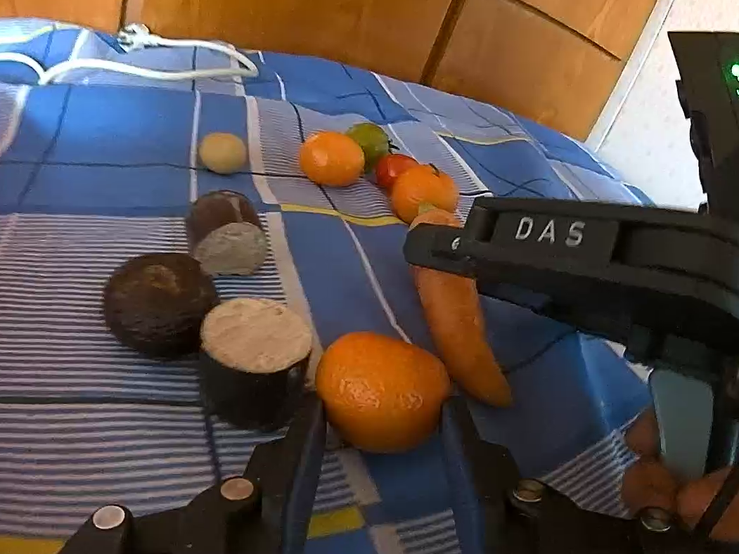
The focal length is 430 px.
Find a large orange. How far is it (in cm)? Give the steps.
Position in the image: (381, 387)
Edge pixels: (356, 448), (400, 340)
Apparent size = sqrt((400 - 356)^2 + (448 - 340)^2) = 117 px
Physical size: about 3.4 cm
Depth = focal length * physical size / apparent size = 430 * 3.4 / 117 = 12.5 cm
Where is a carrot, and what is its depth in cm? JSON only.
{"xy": [458, 324], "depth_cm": 17.3}
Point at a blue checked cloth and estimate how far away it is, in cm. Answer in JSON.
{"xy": [103, 141], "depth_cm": 21.0}
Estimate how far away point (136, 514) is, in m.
0.091
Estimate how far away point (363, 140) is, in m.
0.272
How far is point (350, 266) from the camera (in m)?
0.202
